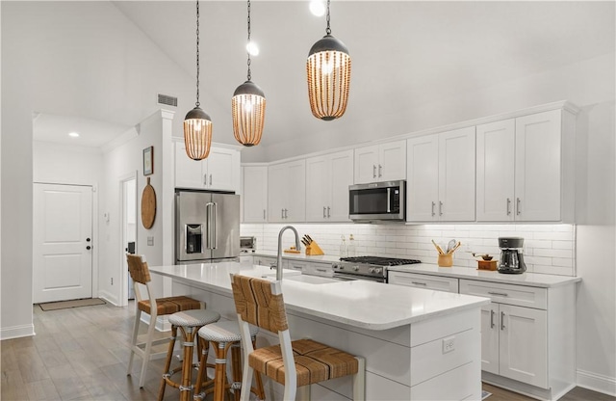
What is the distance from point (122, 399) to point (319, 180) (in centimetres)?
346

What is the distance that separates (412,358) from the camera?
1972 mm

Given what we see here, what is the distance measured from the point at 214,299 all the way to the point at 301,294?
1.35m

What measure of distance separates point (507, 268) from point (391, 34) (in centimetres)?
250

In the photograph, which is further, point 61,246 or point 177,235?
point 61,246

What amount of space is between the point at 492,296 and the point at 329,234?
111 inches

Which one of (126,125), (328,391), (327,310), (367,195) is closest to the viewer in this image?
(327,310)

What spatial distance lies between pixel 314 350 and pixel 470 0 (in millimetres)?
3104

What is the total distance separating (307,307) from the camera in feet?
6.87

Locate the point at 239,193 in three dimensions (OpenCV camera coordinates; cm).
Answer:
(-100, -11, 619)

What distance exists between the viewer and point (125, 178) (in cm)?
651

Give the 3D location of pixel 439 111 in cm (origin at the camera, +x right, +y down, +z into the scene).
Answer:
(146, -99, 471)

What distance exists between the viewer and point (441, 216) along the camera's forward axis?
4.28m

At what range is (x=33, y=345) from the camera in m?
4.61

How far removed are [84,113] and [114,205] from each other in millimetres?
1852

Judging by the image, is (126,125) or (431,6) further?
(126,125)

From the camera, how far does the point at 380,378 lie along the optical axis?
2094 mm

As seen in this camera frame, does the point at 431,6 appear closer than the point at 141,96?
Yes

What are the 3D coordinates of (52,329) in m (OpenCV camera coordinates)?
(-3.20, 1.61, 5.31)

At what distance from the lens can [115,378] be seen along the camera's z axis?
363cm

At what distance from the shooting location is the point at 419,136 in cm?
451

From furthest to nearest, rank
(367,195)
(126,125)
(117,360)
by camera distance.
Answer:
(126,125) → (367,195) → (117,360)

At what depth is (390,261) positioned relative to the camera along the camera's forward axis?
15.1 ft
